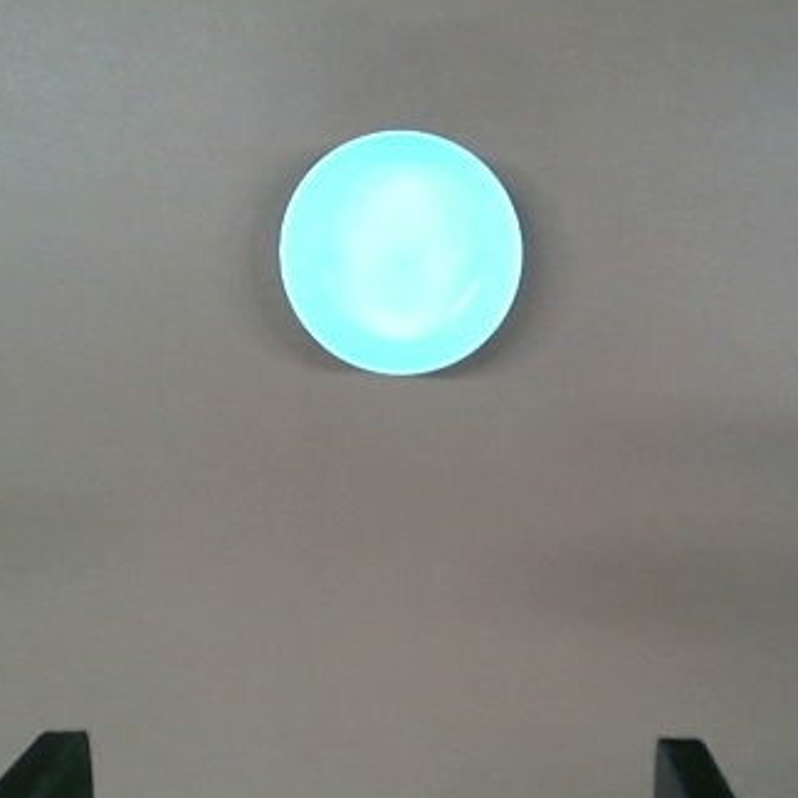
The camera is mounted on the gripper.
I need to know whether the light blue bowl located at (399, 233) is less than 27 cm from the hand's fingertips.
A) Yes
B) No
B

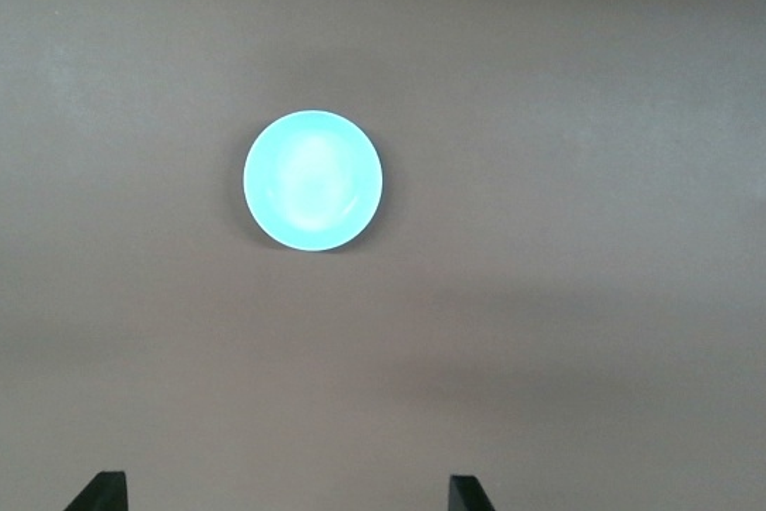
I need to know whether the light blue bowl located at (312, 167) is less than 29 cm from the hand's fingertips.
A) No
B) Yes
A

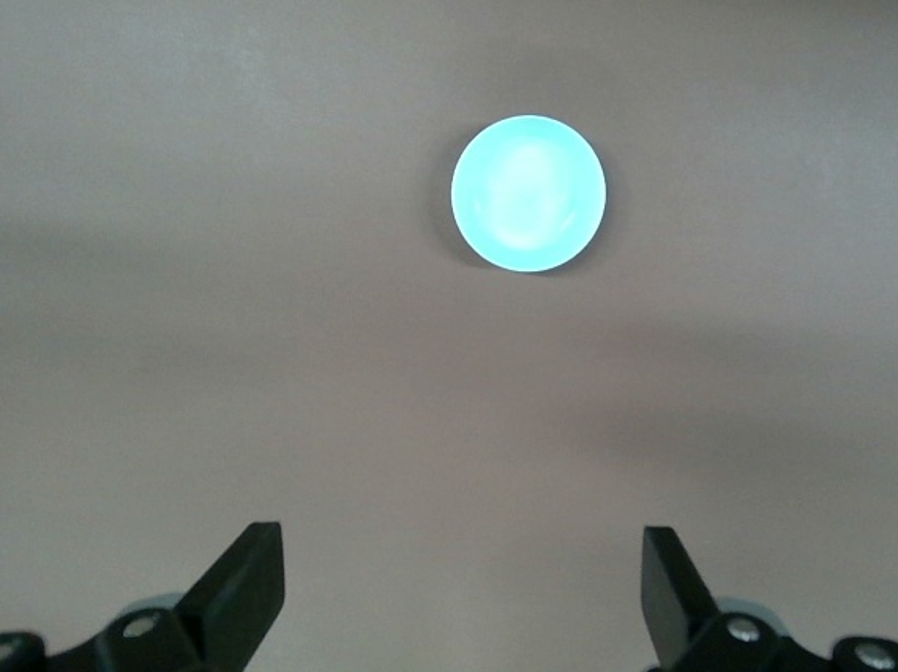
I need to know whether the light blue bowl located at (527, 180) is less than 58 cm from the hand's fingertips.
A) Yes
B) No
A

